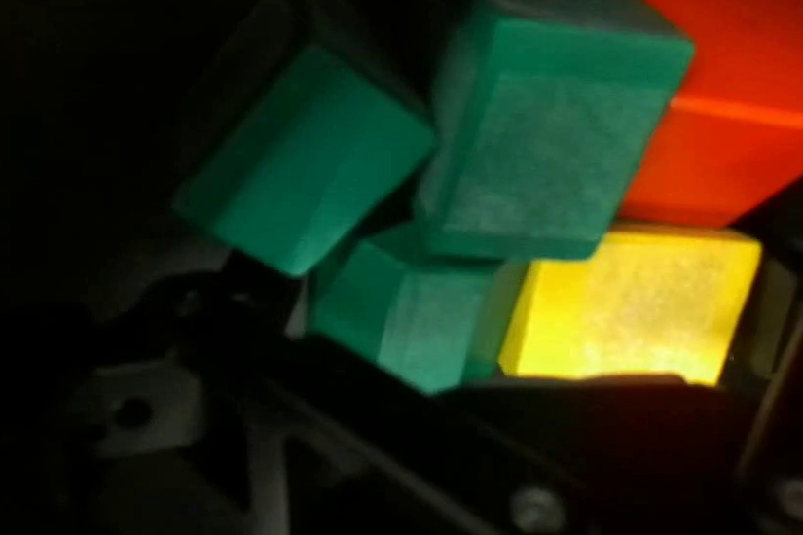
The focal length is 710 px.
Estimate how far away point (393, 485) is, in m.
0.076
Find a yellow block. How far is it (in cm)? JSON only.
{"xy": [629, 312], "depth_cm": 13.7}
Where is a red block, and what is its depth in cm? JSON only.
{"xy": [763, 118], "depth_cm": 11.9}
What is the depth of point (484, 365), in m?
0.142
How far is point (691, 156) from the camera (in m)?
0.126
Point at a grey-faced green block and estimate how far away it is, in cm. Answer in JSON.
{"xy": [413, 307], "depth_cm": 12.9}
